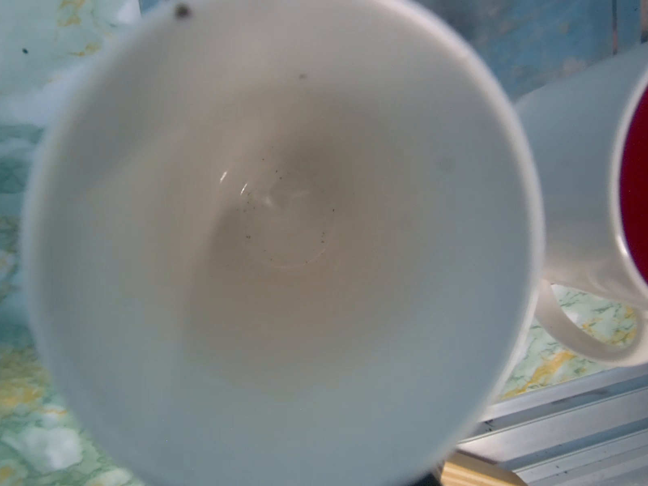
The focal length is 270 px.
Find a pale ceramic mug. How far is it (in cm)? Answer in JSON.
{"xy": [577, 114], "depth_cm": 8.7}
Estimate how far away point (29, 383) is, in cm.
13.7
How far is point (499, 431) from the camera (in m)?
0.176
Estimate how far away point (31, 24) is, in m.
0.125
